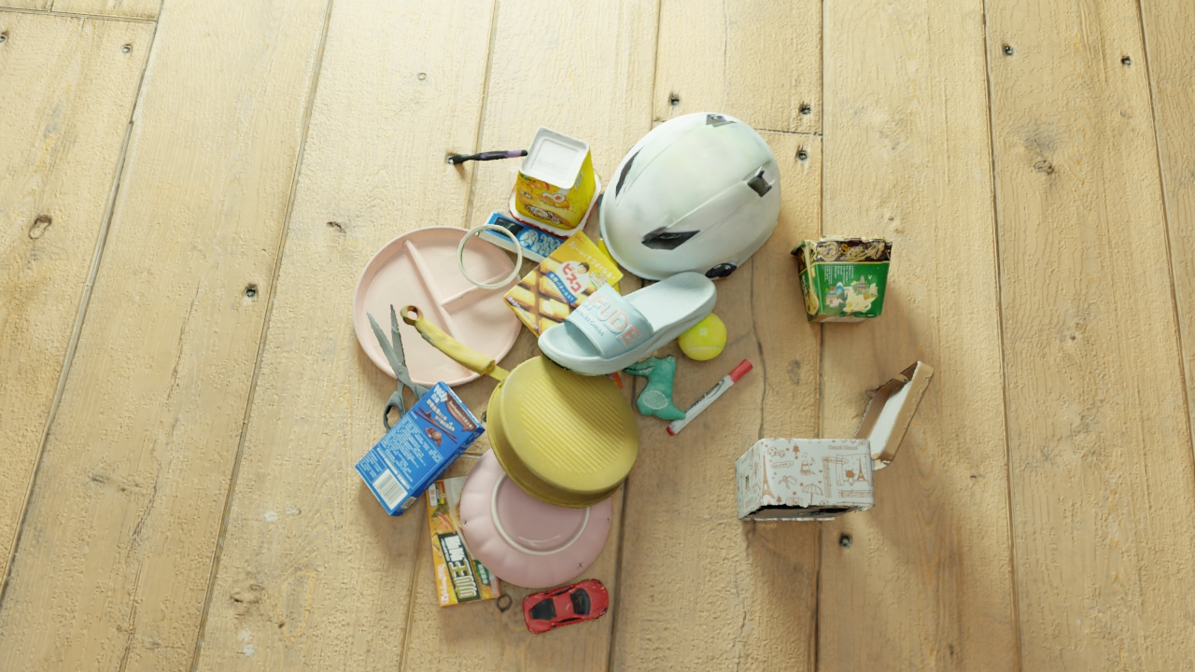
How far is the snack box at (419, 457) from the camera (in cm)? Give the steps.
Edge pixels: (464, 403), (374, 494)
True size across the line of sight ≈ 16.0 cm
Size in pixels = √((464 - 374)² + (494 - 403)²) = 128 px
Focal length ≈ 860 px
Distance from the camera = focal length · true size / size in pixels = 860 · 16.0 / 128 = 107.5 cm
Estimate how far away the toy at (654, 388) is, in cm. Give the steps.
Edge pixels: (652, 356), (661, 419)
True size across the line of sight ≈ 8.5 cm
Size in pixels = √((661 - 652)² + (419 - 356)²) = 64 px
Distance from the camera = focal length · true size / size in pixels = 860 · 8.5 / 64 = 114.2 cm
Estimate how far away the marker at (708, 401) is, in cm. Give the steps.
Edge pixels: (668, 433), (750, 362)
True size across the line of sight ≈ 14.3 cm
Size in pixels = √((750 - 668)² + (433 - 362)²) = 108 px
Distance from the camera = focal length · true size / size in pixels = 860 · 14.3 / 108 = 113.9 cm
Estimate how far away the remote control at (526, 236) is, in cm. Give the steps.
Edge pixels: (486, 220), (555, 249)
True size across the line of sight ≈ 10.3 cm
Size in pixels = √((555 - 486)² + (249 - 220)²) = 75 px
Distance from the camera = focal length · true size / size in pixels = 860 · 10.3 / 75 = 118.1 cm
